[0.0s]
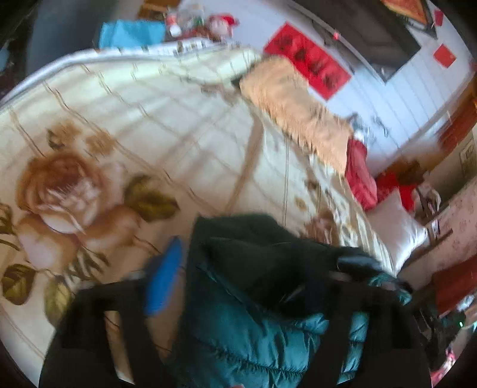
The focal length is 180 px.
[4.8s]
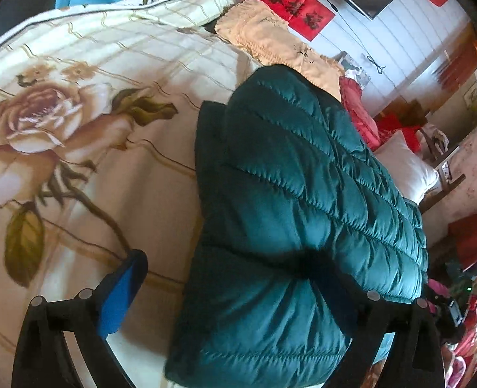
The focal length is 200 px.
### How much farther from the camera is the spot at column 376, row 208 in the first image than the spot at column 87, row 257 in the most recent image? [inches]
29.5

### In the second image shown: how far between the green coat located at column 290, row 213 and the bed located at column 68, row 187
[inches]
6.0

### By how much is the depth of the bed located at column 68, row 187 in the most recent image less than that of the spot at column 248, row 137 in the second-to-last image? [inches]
12.3

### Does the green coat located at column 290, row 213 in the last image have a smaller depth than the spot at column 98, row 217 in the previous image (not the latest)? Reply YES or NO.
YES

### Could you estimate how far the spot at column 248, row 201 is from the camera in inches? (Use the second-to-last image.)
11.8

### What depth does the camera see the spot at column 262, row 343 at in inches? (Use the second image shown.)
2.9

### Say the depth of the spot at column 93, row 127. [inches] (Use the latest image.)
5.6

